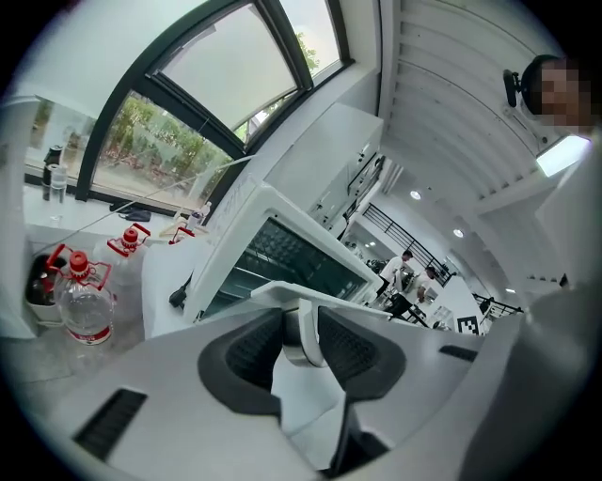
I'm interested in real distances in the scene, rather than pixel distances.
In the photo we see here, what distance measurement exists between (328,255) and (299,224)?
0.10 meters

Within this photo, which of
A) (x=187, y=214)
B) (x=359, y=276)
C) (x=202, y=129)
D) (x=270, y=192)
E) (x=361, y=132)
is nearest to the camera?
(x=270, y=192)

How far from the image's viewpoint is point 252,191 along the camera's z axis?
0.15 meters

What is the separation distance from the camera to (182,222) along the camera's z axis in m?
0.84

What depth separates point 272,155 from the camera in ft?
3.19

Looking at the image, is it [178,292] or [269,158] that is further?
[269,158]

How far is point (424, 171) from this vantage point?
5.462 ft

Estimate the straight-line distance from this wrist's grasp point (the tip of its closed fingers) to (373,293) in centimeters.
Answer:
34.7

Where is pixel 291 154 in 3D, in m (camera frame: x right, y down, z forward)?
(-0.062, -0.583, 0.921)

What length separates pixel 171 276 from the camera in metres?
0.25

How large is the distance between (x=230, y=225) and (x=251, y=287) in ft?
0.51

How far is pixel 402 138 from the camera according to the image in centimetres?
170.1

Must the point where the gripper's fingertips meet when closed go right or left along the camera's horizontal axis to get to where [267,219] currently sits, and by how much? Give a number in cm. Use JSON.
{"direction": "left", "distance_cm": 4.7}

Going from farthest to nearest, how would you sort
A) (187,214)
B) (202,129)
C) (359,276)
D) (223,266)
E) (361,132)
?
1. (187,214)
2. (361,132)
3. (202,129)
4. (359,276)
5. (223,266)

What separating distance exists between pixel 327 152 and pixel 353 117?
1.186 ft

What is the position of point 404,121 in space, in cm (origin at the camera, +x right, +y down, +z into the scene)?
(148.1, -163.5, 140.2)

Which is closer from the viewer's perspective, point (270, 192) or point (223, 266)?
point (270, 192)

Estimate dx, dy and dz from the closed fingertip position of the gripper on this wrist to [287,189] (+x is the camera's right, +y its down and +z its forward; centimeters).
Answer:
(-9.0, -36.4, 78.6)

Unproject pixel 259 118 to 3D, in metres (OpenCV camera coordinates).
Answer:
(-0.344, -1.001, 0.975)

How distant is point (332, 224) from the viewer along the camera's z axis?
1.55 metres

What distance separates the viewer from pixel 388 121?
62.26 inches

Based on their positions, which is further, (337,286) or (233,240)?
(337,286)

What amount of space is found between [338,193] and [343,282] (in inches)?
31.93

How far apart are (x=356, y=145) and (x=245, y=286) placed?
38.36 inches

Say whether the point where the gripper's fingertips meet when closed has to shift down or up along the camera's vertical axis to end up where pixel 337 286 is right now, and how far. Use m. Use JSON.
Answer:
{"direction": "down", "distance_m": 0.089}

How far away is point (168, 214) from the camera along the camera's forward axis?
2.655 feet

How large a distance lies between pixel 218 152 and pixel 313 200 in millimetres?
815
